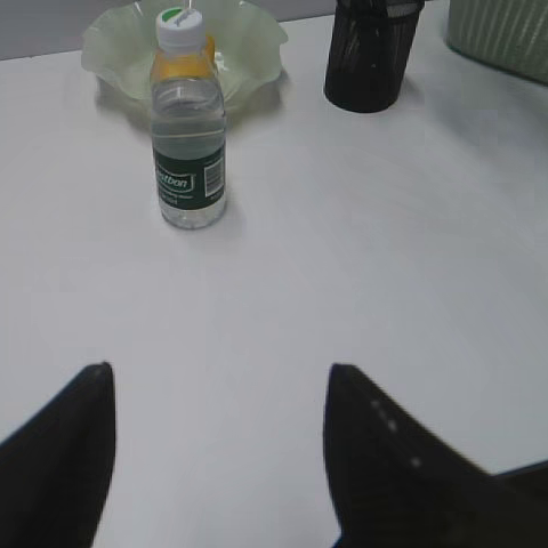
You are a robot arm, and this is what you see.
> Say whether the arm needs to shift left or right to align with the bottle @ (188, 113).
left
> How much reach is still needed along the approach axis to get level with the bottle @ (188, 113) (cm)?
30.5
